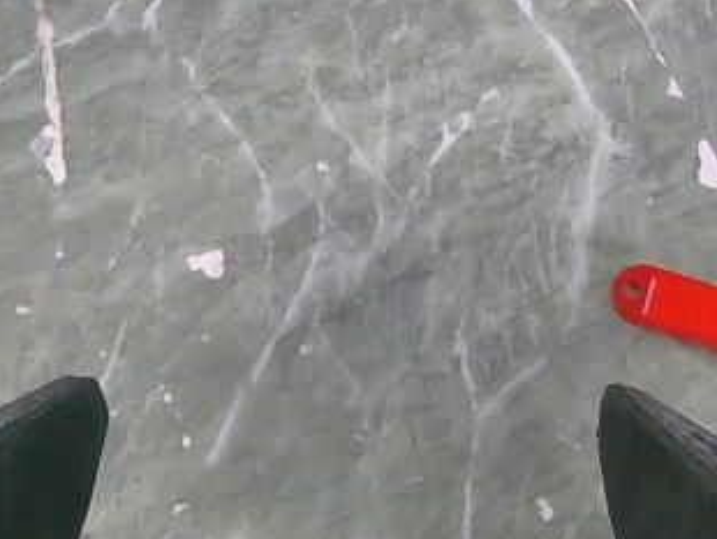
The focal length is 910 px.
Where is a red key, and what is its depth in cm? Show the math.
Pixel: (667, 301)
Edges: (679, 339), (698, 280)
Span in the image = sqrt((698 - 679)^2 + (339 - 280)^2) = 62 px
Actual span: about 2.0 cm
Depth = focal length * actual span / span in the image = 910 * 2.0 / 62 = 29.4 cm
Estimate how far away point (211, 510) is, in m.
0.270
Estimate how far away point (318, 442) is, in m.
0.278
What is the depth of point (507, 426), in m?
0.279
